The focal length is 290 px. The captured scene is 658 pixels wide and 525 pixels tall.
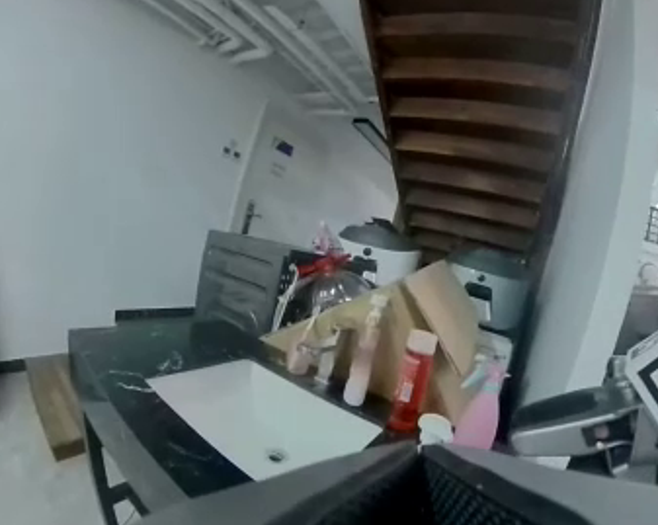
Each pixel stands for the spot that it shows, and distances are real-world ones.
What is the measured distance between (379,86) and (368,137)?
1586 mm

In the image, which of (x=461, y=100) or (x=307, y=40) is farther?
(x=307, y=40)

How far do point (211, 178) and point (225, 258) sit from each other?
68.62 inches

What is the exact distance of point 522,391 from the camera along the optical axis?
1.322 meters

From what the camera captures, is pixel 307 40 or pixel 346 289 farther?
pixel 307 40

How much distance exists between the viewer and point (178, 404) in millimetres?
555

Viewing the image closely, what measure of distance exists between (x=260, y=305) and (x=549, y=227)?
2456mm

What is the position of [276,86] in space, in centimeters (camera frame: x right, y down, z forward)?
(-61.5, -181.5, 299.4)

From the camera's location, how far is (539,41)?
1.155 metres

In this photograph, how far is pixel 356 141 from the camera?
433.7 cm

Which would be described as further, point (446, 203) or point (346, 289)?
point (446, 203)

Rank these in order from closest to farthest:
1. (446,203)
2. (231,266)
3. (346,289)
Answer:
1. (346,289)
2. (231,266)
3. (446,203)

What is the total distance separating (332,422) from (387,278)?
1.231 m

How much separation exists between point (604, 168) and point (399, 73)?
4.953ft

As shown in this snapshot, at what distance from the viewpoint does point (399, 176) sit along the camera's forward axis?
2.553 m

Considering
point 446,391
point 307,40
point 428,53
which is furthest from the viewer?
point 307,40

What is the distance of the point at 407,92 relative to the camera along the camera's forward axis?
2.012 m

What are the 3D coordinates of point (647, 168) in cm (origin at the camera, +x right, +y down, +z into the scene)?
(86.2, -31.7, 51.3)

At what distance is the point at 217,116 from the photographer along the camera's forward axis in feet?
8.596

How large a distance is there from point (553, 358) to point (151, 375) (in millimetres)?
1281

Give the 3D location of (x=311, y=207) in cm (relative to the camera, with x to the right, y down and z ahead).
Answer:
(-23.8, -71.5, 397.6)

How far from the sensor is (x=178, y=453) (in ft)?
1.268

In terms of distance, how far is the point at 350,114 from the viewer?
322.8 cm
